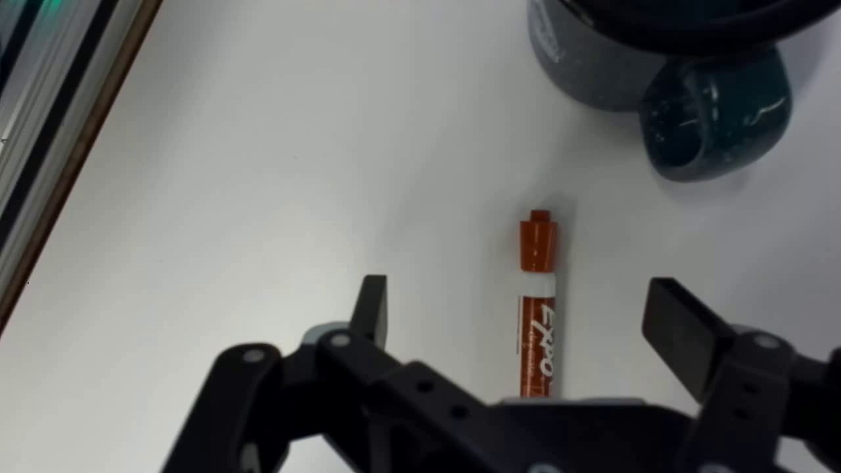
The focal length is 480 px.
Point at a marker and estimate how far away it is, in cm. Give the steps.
Position in the image: (539, 228)
Endpoints: (519, 303), (554, 303)
Apparent size = 554 - 519 = 35 px
Actual size ≈ 1.6 cm
Distance = focal length × actual size / apparent size = 480 × 1.6 / 35 = 21.9 cm
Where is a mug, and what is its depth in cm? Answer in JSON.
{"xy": [711, 86], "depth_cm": 14.6}
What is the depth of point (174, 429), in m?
0.28
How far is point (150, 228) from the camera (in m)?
0.27
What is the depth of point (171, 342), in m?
0.27
